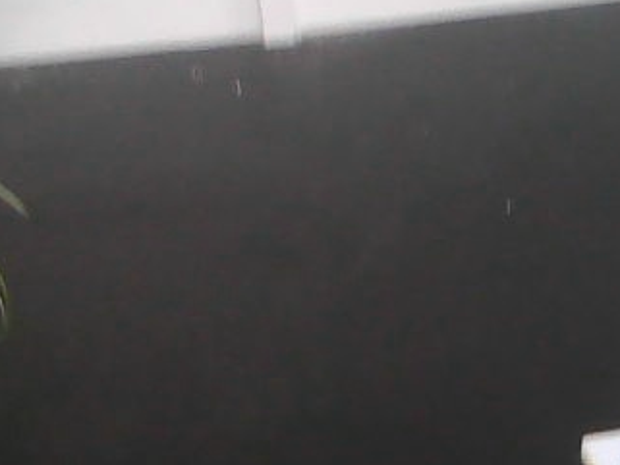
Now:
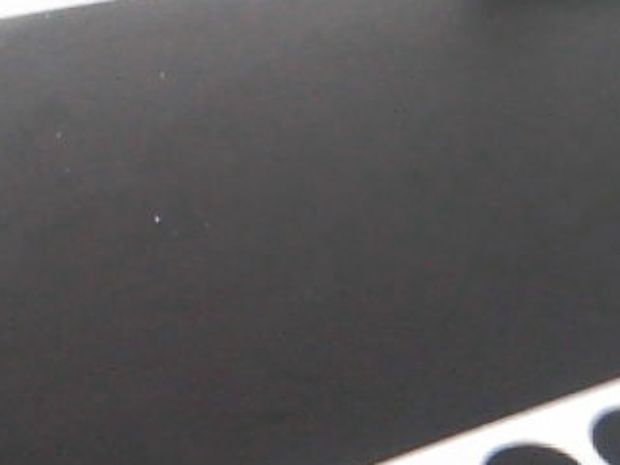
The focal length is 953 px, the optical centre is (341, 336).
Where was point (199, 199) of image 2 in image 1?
[544, 197]
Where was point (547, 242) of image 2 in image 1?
out of view
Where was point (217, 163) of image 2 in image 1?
[559, 167]
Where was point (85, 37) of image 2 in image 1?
[445, 48]
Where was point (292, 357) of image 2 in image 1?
out of view
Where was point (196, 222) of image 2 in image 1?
[541, 216]
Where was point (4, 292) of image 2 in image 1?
[386, 254]
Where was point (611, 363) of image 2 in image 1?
out of view
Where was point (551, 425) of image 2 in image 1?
out of view
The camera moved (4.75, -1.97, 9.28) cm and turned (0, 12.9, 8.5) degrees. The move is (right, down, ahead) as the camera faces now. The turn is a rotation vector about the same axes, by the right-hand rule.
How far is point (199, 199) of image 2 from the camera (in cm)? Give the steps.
In image 1: (544, 197)
Lens distortion: small
Without the rotation = (544, 197) rotated by (0, -12.9, -8.5) degrees = (305, 188)
Parallax in x = 305 - 199 = 106 px
Pixels from centre = 305 - 341 = -36 px
Depth = (focal length × move right - pixels from centre × move ahead) / parallax = (953 × 4.75 - (-36) × 9.28) / 106 = (4526.75 - (-334.08)) / 106 = 4860.83 / 106 = 45.9 cm
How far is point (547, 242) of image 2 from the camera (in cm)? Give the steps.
In image 1: out of view, so can't triangulate
Estimated depth ≈ 43.1 cm
